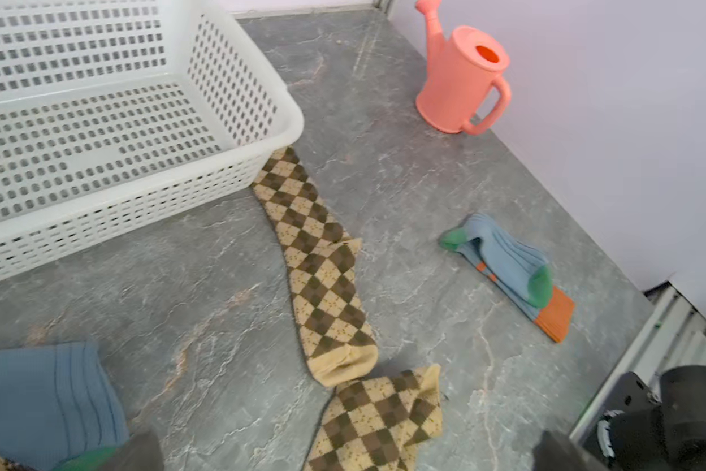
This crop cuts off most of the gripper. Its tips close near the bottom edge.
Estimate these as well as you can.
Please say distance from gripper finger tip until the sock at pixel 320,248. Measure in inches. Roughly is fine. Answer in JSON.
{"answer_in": 13}
